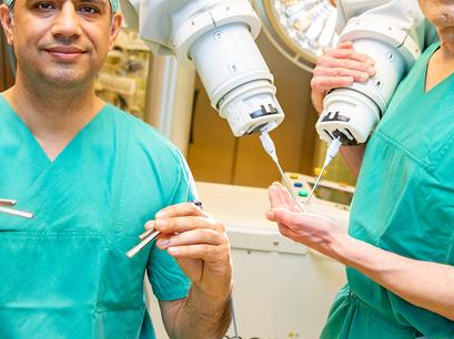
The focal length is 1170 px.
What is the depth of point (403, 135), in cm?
201.1
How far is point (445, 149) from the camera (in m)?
1.918
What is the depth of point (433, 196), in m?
1.917
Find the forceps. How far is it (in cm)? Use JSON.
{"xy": [150, 237], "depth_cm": 179.3}
